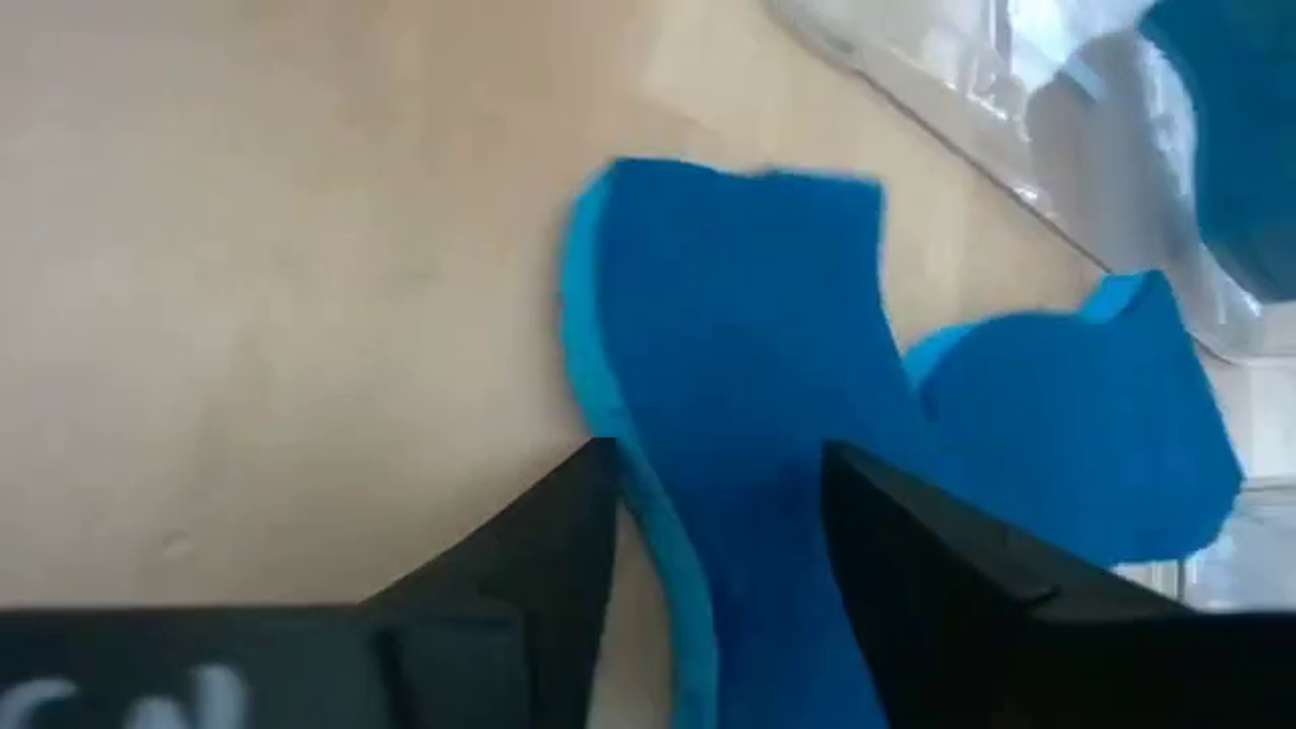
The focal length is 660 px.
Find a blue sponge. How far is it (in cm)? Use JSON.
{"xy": [1068, 403], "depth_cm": 14.5}
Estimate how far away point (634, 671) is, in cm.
10.4
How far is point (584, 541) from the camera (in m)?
0.082
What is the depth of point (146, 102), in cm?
8.9
